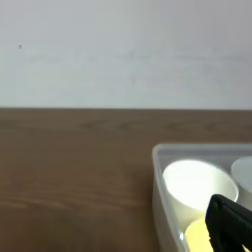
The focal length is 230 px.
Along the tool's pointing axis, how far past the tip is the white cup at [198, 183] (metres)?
I'd say 0.121 m.
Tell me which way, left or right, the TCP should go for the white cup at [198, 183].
Easy: right.
